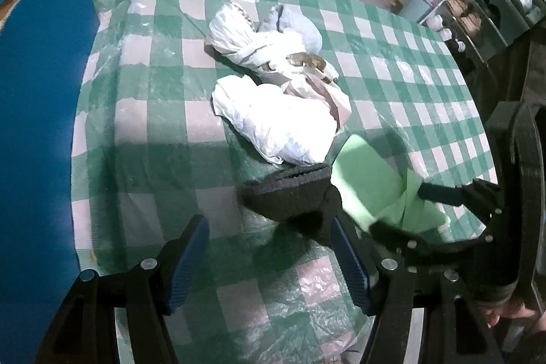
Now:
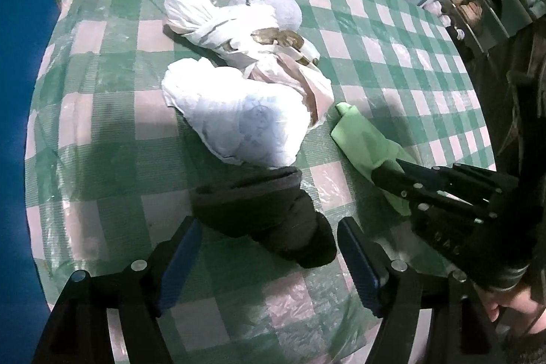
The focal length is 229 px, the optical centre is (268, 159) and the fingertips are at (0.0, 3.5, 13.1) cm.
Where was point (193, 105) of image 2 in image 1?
[244, 115]
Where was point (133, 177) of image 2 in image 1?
[187, 173]
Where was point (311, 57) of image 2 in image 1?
[332, 76]
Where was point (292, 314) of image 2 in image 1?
[322, 293]
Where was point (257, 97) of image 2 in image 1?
[297, 109]
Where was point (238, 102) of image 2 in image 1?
[282, 113]
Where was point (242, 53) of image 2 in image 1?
[279, 73]
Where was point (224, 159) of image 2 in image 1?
[268, 159]
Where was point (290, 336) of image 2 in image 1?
[320, 314]
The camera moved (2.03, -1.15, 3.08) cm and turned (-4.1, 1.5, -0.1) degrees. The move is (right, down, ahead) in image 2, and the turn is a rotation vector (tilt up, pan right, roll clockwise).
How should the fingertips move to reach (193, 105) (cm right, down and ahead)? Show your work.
Same point in image 1: (244, 115)
Lens distortion: small
Without the rotation = (244, 115) rotated by (4.1, -1.5, 0.1) degrees = (238, 98)
Parallax in x = 238 - 193 = 45 px
Pixels from centre = 238 - 268 = -30 px
Depth = (focal length * move right - pixels from centre * move ahead) / parallax = (229 * 2.03 - (-30) * 3.08) / 45 = (464.87 - (-92.4)) / 45 = 557.27 / 45 = 12.4 cm
Right of the camera ≈ -4.3 cm
Down from the camera ≈ -3.1 cm
Offset = (right, down, depth) - fingertips = (-4.3, -3.1, 12.4) - (0.0, 3.5, 13.1) = (-4.3, -6.6, -0.7) cm
Between the fingers? no
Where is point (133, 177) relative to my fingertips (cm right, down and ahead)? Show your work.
Same point in image 1: (187, 173)
Lens distortion: too large to triangulate
Estimated depth ≈ 11.8 cm
Right of the camera ≈ -8.0 cm
Down from the camera ≈ 1.1 cm
Offset = (right, down, depth) - fingertips = (-8.0, 1.1, 11.8) - (0.0, 3.5, 13.1) = (-8.0, -2.4, -1.3) cm
Between the fingers? no
